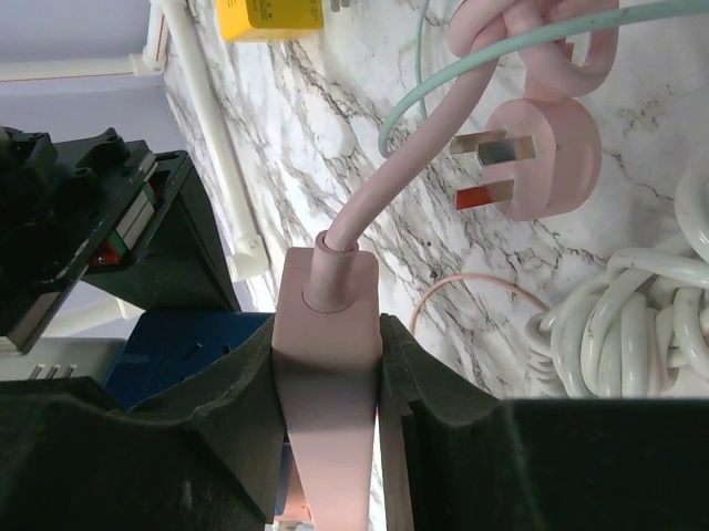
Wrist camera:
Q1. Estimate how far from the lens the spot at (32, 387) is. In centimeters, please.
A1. Its depth is about 9.5 centimeters.

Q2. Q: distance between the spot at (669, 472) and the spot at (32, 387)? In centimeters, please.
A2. Looks like 11.4 centimeters.

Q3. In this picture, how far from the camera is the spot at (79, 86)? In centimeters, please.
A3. Depth: 69.6 centimeters.

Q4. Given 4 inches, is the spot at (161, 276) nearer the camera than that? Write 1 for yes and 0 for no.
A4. 0

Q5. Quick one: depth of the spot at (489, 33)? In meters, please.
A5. Approximately 0.106 meters.

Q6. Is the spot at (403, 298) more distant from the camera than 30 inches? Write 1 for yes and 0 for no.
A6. 0

